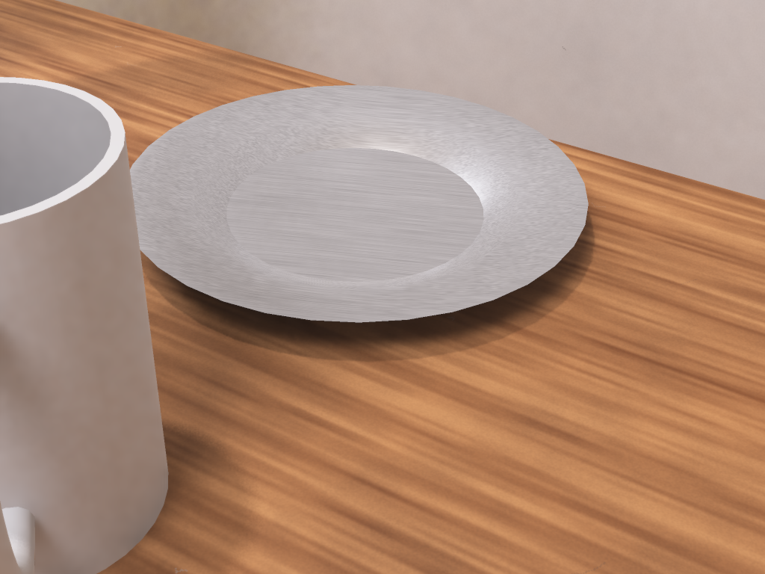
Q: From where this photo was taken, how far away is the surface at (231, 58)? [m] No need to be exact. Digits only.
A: 0.53
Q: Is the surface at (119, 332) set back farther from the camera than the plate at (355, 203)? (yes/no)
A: no
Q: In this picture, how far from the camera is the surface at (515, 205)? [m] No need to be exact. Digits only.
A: 0.40
